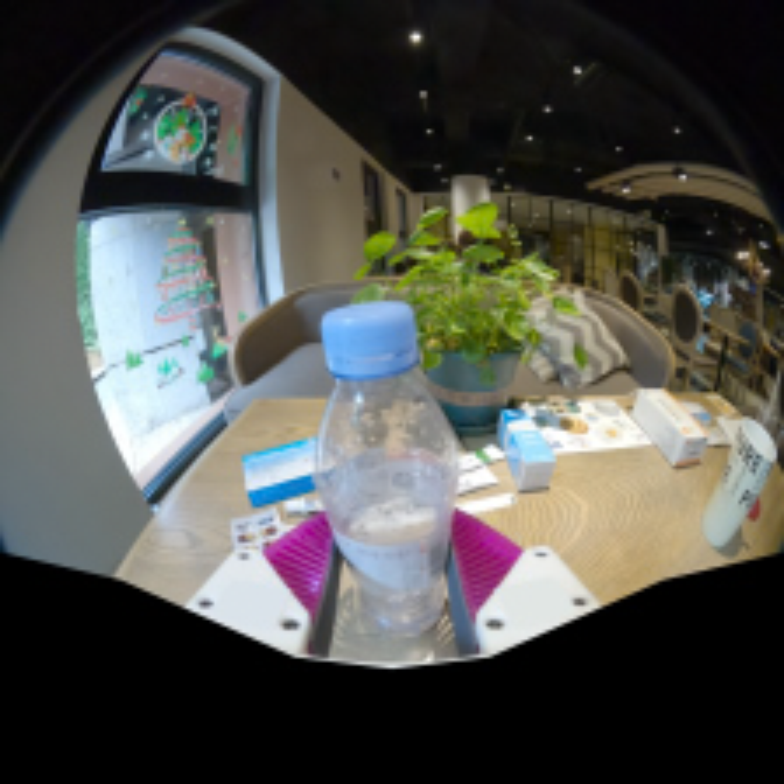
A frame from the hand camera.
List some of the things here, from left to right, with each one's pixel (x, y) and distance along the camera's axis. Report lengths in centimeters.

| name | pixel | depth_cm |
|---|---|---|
| white blister pack | [246, 596] | 6.9 |
| blue and white box | [274, 474] | 31.2 |
| gray sofa | [278, 355] | 129.0 |
| potted green plant | [470, 299] | 33.0 |
| blue and white box | [530, 460] | 28.7 |
| white blister pack | [540, 593] | 7.0 |
| gray patterned pillow | [558, 330] | 107.5 |
| chair | [631, 292] | 209.3 |

